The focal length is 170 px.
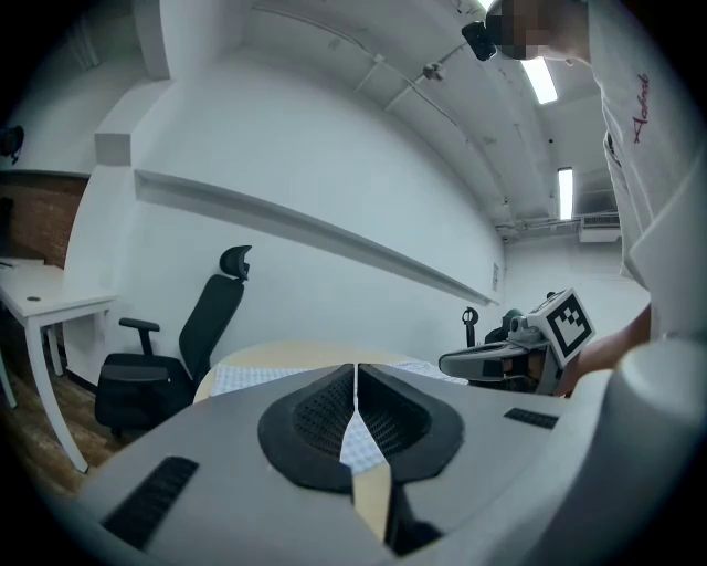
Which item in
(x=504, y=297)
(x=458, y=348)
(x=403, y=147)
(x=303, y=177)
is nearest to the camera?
(x=303, y=177)

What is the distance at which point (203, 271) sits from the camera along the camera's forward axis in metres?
0.821

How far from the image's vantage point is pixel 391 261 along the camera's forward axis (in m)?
1.591

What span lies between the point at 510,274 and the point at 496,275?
30.19 inches

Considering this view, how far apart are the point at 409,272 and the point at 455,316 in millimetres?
1246

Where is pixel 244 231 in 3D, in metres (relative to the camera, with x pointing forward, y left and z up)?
(0.953, 0.725, 0.323)

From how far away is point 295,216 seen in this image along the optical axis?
42.20 inches

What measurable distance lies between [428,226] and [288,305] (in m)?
1.570

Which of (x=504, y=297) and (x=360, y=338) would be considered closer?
(x=360, y=338)

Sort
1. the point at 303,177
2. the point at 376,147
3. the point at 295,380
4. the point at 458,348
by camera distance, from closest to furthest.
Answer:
the point at 295,380 → the point at 303,177 → the point at 376,147 → the point at 458,348

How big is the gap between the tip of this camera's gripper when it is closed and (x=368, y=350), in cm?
87.2

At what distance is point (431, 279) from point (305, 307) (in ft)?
4.914

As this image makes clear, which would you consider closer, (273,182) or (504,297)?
(273,182)

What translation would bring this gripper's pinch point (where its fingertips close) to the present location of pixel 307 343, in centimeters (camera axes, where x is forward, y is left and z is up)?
(71.4, 26.0, -27.0)

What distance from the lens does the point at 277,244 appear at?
3.500ft

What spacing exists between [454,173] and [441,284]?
1784mm

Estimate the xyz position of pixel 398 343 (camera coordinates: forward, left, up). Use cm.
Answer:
(164.1, -43.4, -64.1)

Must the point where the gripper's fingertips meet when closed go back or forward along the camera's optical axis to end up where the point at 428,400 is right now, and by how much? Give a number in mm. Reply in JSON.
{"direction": "back", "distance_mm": 51}

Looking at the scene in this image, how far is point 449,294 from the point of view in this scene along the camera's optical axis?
2148 millimetres

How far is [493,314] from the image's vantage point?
10.664 ft

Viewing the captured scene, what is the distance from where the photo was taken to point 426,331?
189.3 cm

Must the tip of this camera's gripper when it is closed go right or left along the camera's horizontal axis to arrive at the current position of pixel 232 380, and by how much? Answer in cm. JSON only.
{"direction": "left", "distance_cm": 33.2}

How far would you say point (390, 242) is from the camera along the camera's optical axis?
1.397 meters

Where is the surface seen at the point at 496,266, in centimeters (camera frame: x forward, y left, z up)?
(298.8, -302.0, 30.4)

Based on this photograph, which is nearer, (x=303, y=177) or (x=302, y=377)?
(x=302, y=377)

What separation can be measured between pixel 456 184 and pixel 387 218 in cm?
174.5

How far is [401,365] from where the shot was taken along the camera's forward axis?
747 mm
